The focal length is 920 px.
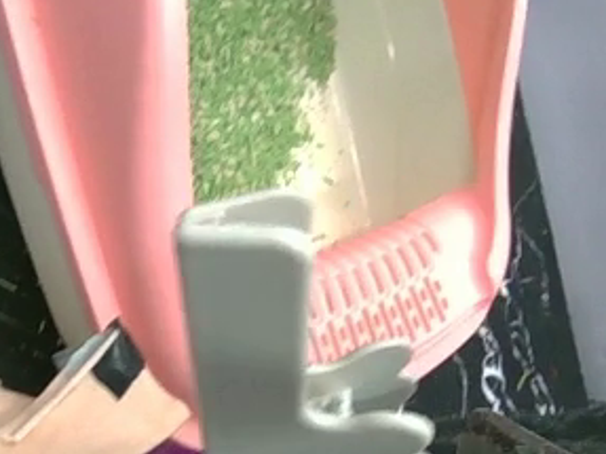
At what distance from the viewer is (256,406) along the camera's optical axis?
0.165 meters

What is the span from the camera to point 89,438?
27.2cm

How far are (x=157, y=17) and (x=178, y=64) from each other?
0.017 m

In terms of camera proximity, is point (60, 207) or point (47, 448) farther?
point (60, 207)

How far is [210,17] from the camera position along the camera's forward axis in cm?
50.8

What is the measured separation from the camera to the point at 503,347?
0.678m

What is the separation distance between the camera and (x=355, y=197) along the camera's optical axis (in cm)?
56.9

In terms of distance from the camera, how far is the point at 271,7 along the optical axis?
542 mm

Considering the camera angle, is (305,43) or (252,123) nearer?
(252,123)

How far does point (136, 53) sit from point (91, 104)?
0.093 ft

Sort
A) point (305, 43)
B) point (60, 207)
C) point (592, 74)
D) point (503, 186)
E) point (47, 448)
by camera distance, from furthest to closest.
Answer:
point (592, 74) > point (305, 43) > point (503, 186) > point (60, 207) > point (47, 448)

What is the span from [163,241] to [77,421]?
0.086 m

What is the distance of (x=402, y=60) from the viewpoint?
0.557m

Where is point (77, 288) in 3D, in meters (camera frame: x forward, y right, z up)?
(0.345, -0.087, -0.024)

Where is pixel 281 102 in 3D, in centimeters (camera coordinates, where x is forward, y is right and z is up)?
(53.9, -1.4, 7.1)

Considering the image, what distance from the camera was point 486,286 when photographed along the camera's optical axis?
49.6 centimetres

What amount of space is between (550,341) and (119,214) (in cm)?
47.3

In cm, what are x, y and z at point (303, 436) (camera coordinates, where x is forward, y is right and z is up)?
(17.1, 0.0, -4.0)

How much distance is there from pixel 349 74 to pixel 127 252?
27.3 centimetres

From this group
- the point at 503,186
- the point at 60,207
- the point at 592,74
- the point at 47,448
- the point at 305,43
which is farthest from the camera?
the point at 592,74

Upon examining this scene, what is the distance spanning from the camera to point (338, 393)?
173 mm

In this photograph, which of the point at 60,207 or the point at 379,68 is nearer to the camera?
the point at 60,207

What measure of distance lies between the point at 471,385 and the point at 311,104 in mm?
230
